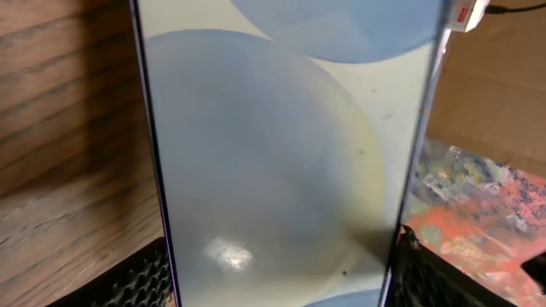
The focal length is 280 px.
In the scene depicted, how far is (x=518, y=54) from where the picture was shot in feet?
2.010

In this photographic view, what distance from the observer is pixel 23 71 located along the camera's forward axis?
0.232 ft

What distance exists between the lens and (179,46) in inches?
2.58

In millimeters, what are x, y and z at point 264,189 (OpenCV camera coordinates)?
(-3, 10, 82)

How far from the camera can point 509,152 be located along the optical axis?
701 mm

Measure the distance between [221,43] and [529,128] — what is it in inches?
33.78

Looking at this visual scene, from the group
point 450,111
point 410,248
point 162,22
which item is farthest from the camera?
point 450,111

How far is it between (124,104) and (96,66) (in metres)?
0.015

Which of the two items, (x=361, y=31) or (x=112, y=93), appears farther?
(x=112, y=93)

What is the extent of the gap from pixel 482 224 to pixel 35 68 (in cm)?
107.1

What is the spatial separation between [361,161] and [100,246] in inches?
4.17

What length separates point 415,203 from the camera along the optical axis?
97.0cm

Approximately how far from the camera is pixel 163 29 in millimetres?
64

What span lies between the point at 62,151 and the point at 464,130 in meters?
0.892

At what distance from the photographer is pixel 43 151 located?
8.1 cm

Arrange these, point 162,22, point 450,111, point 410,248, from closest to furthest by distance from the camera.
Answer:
point 162,22 → point 410,248 → point 450,111

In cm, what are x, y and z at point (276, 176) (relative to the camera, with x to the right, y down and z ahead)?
(0.1, 0.6, 8.0)

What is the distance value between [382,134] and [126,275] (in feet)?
0.264

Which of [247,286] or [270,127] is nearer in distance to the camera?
[270,127]

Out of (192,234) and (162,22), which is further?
(192,234)

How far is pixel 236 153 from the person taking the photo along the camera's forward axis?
0.253ft

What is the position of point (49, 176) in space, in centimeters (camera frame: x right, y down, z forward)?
(-7.0, 0.7, 8.6)

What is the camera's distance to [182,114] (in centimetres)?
7.2
